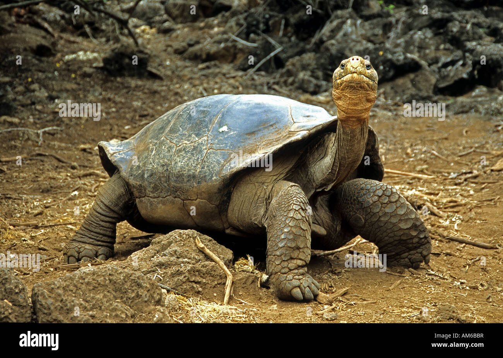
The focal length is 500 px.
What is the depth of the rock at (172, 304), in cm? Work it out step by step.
Opposite edges: (172, 294), (172, 311)
Real span ≈ 10.2 cm
Span in pixels = 311 - 294 = 17 px
Distance = focal length · real span / span in pixels = 500 · 10.2 / 17 = 300.0 cm
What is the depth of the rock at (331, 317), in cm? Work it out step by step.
Opposite edges: (322, 317), (338, 316)
Real span ≈ 9.1 cm
Span in pixels = √((338 - 322)² + (317 - 316)²) = 16 px
Distance = focal length · real span / span in pixels = 500 · 9.1 / 16 = 284.4 cm
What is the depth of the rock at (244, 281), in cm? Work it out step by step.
Opposite edges: (233, 279), (257, 279)
Real span ≈ 16.8 cm
Span in pixels = 257 - 233 = 24 px
Distance = focal length · real span / span in pixels = 500 · 16.8 / 24 = 350.0 cm
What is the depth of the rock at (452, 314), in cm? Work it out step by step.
Opposite edges: (436, 315), (464, 318)
Real span ≈ 16.1 cm
Span in pixels = √((464 - 436)² + (318 - 315)²) = 28 px
Distance = focal length · real span / span in pixels = 500 · 16.1 / 28 = 287.5 cm
